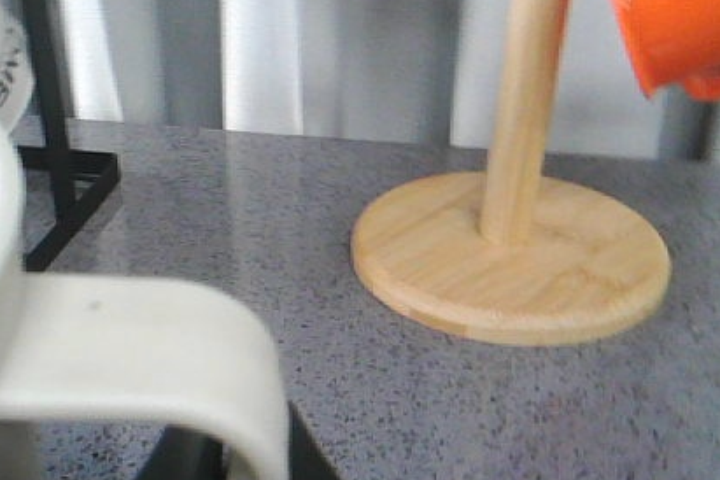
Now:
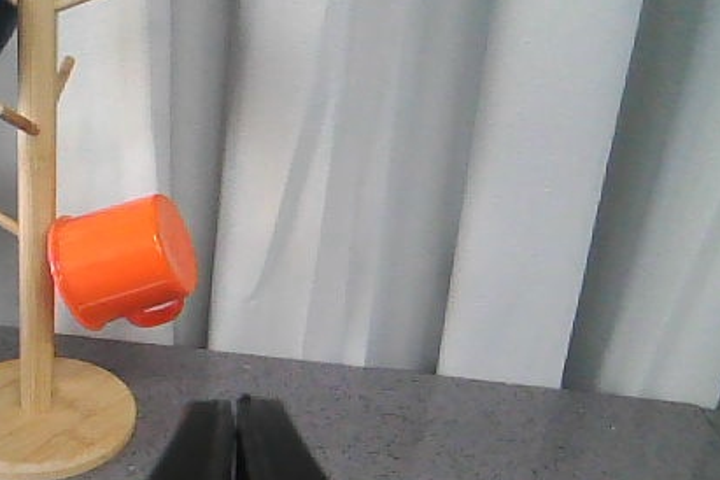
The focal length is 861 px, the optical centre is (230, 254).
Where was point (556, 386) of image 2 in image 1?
out of view
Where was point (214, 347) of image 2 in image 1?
out of view
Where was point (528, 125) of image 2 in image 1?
out of view
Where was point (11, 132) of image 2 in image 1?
out of view
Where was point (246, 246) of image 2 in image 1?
out of view
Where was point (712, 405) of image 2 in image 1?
out of view
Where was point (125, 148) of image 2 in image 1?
out of view
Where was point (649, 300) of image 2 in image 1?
out of view
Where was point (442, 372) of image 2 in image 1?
out of view
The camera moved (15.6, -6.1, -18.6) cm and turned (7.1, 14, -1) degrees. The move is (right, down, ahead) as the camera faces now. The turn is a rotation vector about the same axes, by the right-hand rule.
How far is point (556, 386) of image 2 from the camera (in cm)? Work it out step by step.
In image 1: out of view, so can't triangulate
Depth by eye ≈ 68.1 cm
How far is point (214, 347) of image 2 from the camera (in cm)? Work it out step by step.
In image 1: out of view, so can't triangulate
Depth by eye ≈ 70.0 cm
